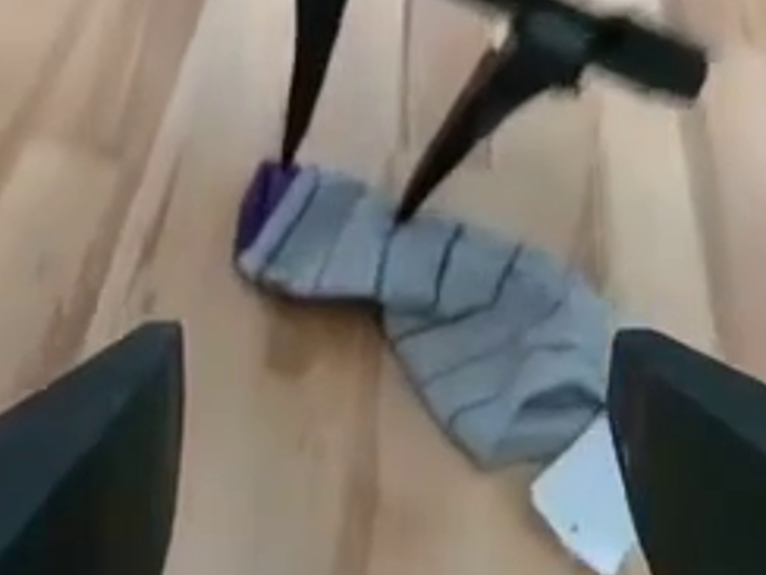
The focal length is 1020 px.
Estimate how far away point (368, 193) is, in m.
0.381
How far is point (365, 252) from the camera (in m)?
0.361
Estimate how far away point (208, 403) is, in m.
0.316
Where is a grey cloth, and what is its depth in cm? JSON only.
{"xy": [497, 322], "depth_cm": 34.1}
